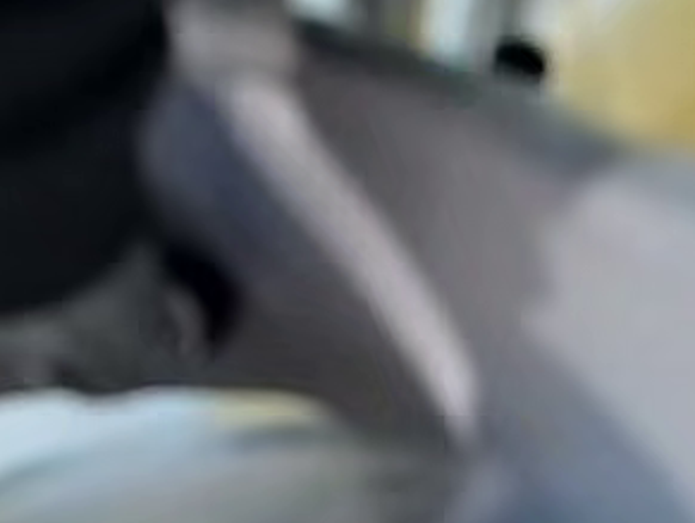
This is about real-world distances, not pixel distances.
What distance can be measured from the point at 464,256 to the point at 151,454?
0.256 feet

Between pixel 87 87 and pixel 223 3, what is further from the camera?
pixel 223 3

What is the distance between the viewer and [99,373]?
120 millimetres

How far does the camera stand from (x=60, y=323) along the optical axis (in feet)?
0.335

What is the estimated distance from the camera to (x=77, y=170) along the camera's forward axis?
80mm

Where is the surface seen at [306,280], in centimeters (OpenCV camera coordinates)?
(-0.7, 0.3, 13.4)

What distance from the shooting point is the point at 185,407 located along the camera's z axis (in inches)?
6.19

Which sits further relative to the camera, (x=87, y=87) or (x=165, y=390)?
(x=165, y=390)

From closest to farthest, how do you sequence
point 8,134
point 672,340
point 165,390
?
1. point 8,134
2. point 672,340
3. point 165,390

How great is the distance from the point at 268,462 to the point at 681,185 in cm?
8.8

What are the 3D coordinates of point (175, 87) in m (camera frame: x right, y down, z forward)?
(-0.026, -0.026, 0.112)

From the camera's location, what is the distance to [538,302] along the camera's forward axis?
0.368ft

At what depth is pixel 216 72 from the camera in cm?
11.6

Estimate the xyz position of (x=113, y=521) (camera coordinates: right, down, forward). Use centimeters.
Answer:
(-4.4, 4.9, 14.0)

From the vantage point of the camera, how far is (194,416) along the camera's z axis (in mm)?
155

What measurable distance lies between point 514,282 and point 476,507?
0.037 meters

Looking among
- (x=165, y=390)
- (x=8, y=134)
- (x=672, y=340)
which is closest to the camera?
(x=8, y=134)

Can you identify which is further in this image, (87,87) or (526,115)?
(526,115)

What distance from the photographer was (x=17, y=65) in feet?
0.199

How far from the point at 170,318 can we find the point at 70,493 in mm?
45

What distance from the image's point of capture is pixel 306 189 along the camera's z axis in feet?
0.417
